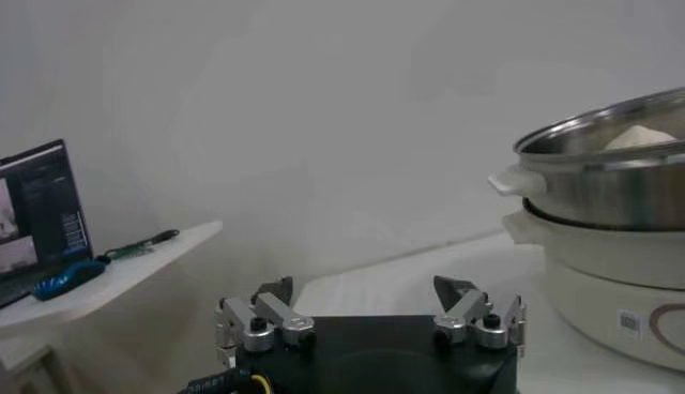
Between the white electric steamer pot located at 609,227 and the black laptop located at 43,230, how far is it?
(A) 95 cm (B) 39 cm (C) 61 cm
(A) 95 cm
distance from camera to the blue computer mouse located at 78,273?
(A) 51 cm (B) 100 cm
(A) 51 cm
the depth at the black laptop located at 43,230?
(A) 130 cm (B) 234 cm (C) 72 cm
(C) 72 cm
